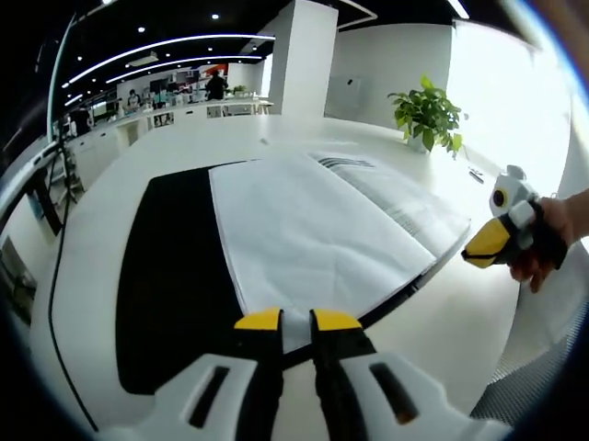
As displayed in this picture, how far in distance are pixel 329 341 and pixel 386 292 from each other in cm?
8.8

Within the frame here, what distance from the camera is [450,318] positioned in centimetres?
12.0

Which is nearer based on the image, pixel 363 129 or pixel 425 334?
pixel 425 334

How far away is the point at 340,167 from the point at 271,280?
0.24m

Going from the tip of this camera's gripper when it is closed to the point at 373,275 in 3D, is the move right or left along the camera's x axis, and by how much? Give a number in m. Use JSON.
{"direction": "right", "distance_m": 0.062}

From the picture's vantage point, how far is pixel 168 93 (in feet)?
11.26

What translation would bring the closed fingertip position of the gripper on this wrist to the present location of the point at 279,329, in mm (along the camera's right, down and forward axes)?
(-13, -1, -26)

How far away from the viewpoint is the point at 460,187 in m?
0.42

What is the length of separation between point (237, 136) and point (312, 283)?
0.49 meters

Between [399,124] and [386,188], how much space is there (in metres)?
0.73

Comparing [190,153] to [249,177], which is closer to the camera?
[249,177]

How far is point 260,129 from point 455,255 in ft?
2.08

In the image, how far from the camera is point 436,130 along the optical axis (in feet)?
1.97

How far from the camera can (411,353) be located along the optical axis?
0.10m

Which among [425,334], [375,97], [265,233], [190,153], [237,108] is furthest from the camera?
[237,108]

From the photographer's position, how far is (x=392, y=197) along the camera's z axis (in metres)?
0.26

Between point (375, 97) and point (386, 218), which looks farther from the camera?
point (375, 97)

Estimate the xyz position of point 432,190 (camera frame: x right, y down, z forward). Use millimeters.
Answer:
(294, -65, 344)

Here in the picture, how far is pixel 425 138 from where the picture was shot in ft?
2.07

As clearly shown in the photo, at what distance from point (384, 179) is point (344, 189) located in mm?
110

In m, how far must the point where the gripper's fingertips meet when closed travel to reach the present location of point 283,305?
0.02

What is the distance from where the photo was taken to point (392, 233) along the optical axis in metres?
0.20

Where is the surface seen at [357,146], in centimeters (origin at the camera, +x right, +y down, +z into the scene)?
(18.2, -22.3, 53.4)

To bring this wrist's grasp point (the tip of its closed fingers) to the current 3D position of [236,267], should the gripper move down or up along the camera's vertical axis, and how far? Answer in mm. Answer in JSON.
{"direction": "up", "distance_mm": 20}

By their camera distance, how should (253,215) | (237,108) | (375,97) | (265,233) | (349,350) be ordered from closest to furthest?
1. (349,350)
2. (265,233)
3. (253,215)
4. (375,97)
5. (237,108)

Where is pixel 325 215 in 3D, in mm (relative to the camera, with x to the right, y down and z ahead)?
(31, -6, 214)

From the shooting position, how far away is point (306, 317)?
12.2cm
